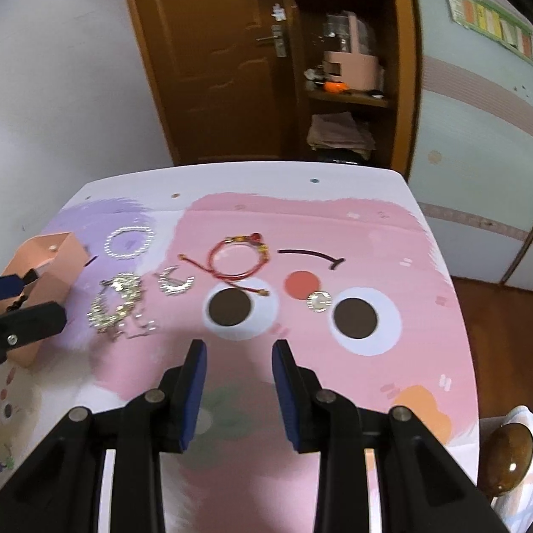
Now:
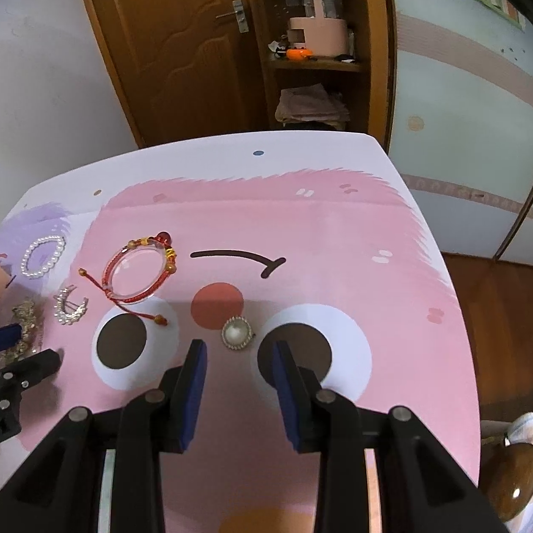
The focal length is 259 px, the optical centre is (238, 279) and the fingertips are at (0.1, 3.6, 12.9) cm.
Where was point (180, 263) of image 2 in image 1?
[271, 256]
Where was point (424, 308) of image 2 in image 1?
[433, 295]
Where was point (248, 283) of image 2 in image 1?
[322, 272]
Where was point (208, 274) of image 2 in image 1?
[293, 264]
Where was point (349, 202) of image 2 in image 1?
[384, 225]
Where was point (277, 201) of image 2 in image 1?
[334, 220]
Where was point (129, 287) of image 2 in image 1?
[233, 269]
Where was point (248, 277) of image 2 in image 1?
[321, 268]
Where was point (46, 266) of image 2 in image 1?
[138, 250]
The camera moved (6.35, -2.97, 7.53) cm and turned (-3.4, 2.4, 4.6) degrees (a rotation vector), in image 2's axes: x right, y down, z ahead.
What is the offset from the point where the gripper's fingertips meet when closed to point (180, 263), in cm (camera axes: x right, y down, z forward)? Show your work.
Same point in image 1: (271, 256)
Lens distortion: small
With the camera's turn undone = (271, 256) rotated by (3.4, -2.4, -4.6) degrees = (258, 238)
Parallax in x = 258 - 180 = 78 px
Pixels from centre = 258 - 238 = 20 px
Depth = (focal length * move right - pixels from centre * move ahead) / parallax = (259 * 6.35 - 20 * 7.53) / 78 = (1644.65 - 150.6) / 78 = 1494.05 / 78 = 19.2 cm
Right of the camera = (x - centre x) * depth / focal length = (180 - 238) * 19.2 / 259 = -4.3 cm
Down from the camera = (y - centre y) * depth / focal length = (263 - 279) * 19.2 / 259 = -1.2 cm
Offset = (right, down, depth) - fingertips = (-4.3, -1.2, 19.2) - (0.1, 3.6, 12.9) = (-4.4, -4.8, 6.3) cm
Between the fingers? no
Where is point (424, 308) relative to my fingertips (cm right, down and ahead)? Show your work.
Same point in image 1: (433, 295)
Lens distortion: too large to triangulate
Depth by eye ≈ 13.6 cm
Right of the camera ≈ 12.1 cm
Down from the camera ≈ 1.9 cm
Offset = (right, down, depth) - fingertips = (12.1, 1.9, 13.6) - (0.1, 3.6, 12.9) = (12.0, -1.7, 0.7) cm
Between the fingers? no
